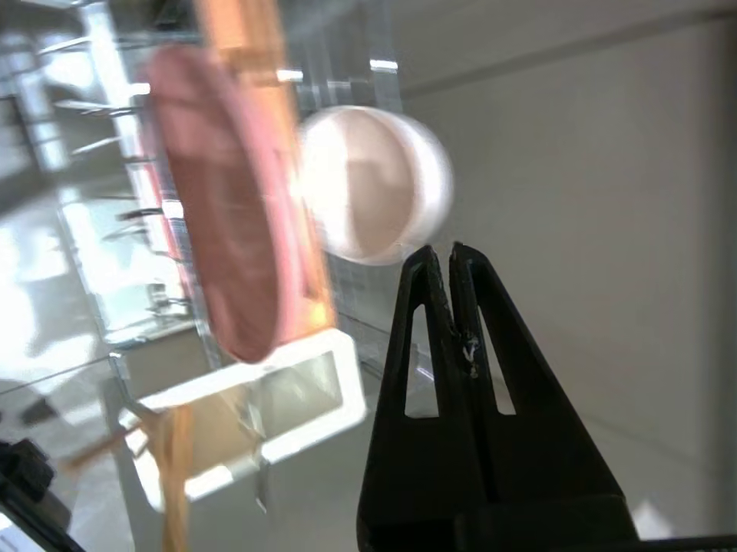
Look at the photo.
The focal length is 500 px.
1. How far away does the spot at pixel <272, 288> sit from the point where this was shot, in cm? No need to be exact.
34 cm
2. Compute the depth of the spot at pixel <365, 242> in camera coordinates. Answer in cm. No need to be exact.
40 cm
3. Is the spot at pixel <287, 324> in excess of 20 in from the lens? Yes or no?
no
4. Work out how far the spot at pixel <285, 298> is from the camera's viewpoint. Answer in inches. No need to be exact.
13 in
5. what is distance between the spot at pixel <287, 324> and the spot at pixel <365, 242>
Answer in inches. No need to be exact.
4 in
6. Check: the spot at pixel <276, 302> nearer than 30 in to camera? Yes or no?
yes
